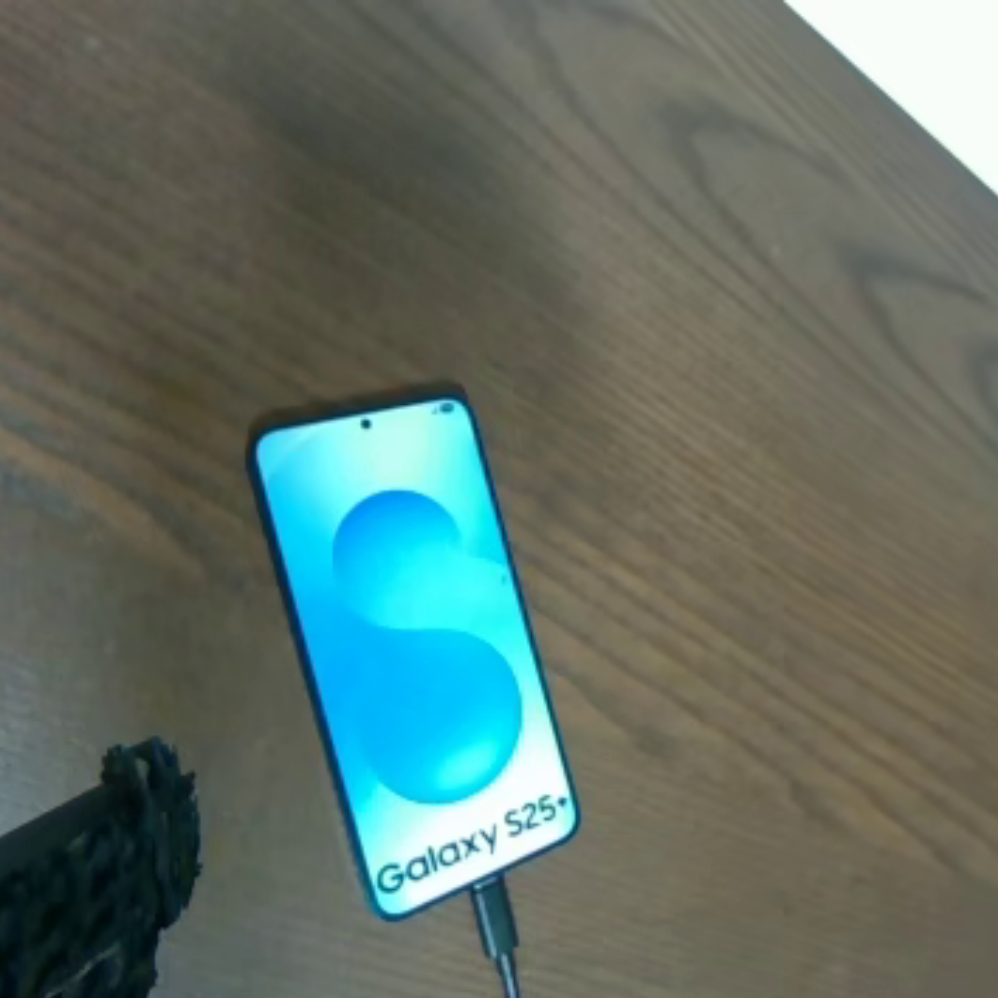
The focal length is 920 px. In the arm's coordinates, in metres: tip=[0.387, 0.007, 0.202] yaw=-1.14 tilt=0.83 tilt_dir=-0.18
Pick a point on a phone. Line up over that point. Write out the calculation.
Phone: pixel (382, 517)
Spot straight below the gripper: (230, 735)
Error right in the picture ≈ 0.038 m
Error up in the picture ≈ 0.067 m
Picture right, in the arm's axes = (cos(yaw), sin(yaw)) = (cos(-1.14), sin(-1.14)) = (0.418, -0.909)
Picture up, in the arm's axes = (-sin(yaw), cos(yaw)) = (0.909, 0.418)
Move = error right × picture right + error up × picture up = 0.038 × (0.418, -0.909) + 0.067 × (0.909, 0.418) = (0.077, -0.007) m
Target = tip + move = (0.387, 0.007) + (0.077, -0.007) = (0.464, 0.000) m
Distance to move = √(0.077² + (-0.007)²) = 0.077 m
Lined up to begin with (within 0.02 m)? 0.077 ≥ 0.02, so no
